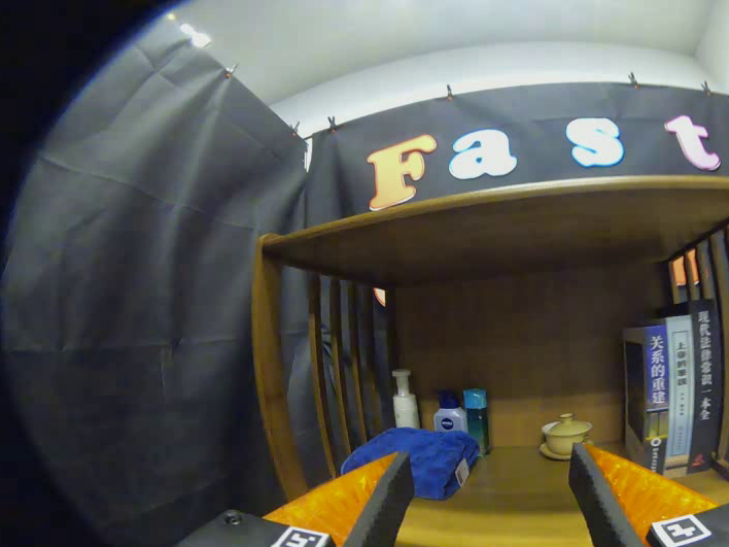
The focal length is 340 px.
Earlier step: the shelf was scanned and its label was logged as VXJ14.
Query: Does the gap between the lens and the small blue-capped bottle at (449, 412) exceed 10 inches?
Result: Yes
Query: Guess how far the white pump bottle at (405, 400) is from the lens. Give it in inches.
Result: Around 23.0 inches
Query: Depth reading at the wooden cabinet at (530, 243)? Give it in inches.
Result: Around 15.8 inches
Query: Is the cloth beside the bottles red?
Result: No, it's blue.
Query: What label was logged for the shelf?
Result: The label logged for the shelf was VXJ14.
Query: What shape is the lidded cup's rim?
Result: The lidded cup's rim is round.
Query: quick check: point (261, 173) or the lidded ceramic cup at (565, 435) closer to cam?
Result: The lidded ceramic cup at (565, 435)
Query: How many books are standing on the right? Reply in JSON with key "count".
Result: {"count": 3}
